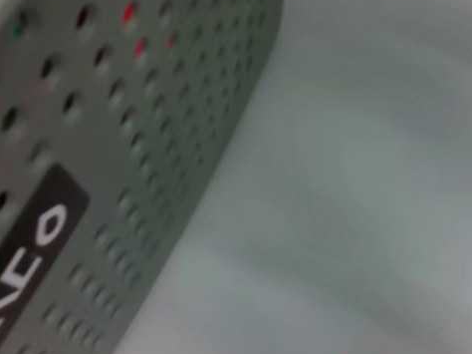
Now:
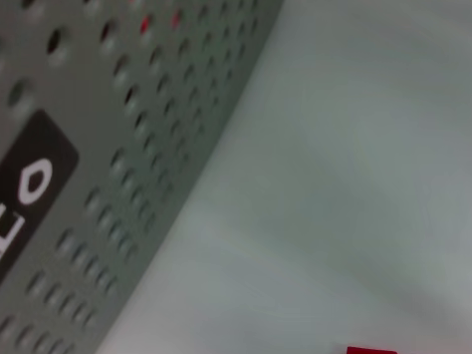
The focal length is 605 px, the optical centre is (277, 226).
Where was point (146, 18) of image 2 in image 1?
[150, 71]
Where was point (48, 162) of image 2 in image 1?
[62, 206]
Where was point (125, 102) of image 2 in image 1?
[131, 146]
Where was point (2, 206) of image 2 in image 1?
[22, 249]
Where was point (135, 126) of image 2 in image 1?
[140, 166]
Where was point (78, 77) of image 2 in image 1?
[89, 131]
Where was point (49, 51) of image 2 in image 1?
[64, 112]
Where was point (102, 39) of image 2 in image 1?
[110, 96]
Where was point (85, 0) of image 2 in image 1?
[95, 64]
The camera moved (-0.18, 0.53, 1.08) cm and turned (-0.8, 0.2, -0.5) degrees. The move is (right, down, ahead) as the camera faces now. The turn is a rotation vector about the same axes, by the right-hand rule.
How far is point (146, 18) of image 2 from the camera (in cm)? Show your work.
Same point in image 1: (150, 71)
Lens distortion: small
Corrected for the turn = (150, 71) rotated by (0.8, -0.2, 0.5) degrees = (149, 61)
Disparity in y = 61 − 18 = 43 px
Pixels from centre = 61 − 226 = -165 px
Depth = (focal length × move down − pixels from centre × move ahead) ÷ disparity = (605 × 0.53 − (-165) × 1.08) ÷ 43 = (320.65 − (-178.2)) ÷ 43 = 498.85 ÷ 43 = 11.6 cm
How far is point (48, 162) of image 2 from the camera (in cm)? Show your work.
Same point in image 1: (62, 206)
Lens distortion: small
Corrected for the turn = (62, 206) rotated by (0.8, -0.2, 0.5) degrees = (60, 196)
Disparity in y = 196 − 162 = 34 px
Pixels from centre = 196 − 226 = -30 px
Depth = (focal length × move down − pixels from centre × move ahead) ÷ disparity = (605 × 0.53 − (-30) × 1.08) ÷ 34 = (320.65 − (-32.4)) ÷ 34 = 353.05 ÷ 34 = 10.4 cm
